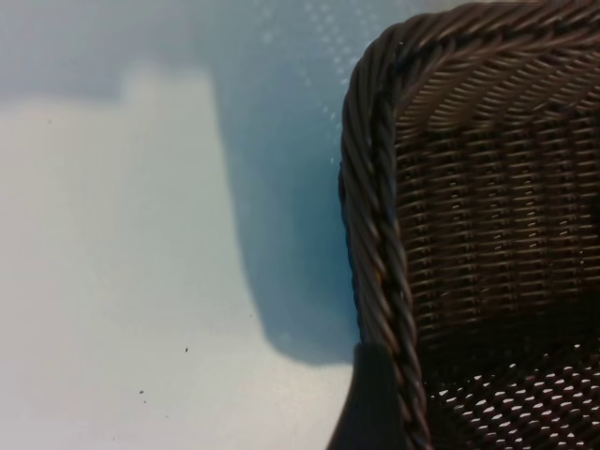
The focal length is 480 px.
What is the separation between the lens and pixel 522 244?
0.259m

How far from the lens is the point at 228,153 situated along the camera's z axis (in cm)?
22.8

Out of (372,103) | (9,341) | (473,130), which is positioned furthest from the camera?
(473,130)

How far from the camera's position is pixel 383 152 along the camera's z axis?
0.466ft

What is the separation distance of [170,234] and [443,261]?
0.136 m

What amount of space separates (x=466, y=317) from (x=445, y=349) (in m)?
0.020

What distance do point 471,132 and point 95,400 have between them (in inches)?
8.49

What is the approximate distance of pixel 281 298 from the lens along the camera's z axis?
241 millimetres

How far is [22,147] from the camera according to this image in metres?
0.202

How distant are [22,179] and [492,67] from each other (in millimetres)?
192

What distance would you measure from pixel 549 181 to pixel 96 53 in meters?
0.231

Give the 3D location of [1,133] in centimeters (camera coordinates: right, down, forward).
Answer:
(-12.4, -3.2, 19.9)

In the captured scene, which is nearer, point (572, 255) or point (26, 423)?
point (26, 423)

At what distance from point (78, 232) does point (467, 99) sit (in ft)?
0.582

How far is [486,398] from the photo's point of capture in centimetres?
25.2

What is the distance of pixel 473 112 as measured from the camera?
226mm

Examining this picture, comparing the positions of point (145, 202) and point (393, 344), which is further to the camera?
point (145, 202)

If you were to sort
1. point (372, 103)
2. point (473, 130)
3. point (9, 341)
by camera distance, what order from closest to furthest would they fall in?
point (372, 103) < point (9, 341) < point (473, 130)

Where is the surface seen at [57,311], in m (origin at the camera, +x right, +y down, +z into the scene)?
(-0.107, 0.043, 0.210)

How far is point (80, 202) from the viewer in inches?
8.28

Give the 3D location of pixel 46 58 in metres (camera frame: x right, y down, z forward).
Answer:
(-0.108, -0.064, 0.203)

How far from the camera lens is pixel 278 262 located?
9.43 inches
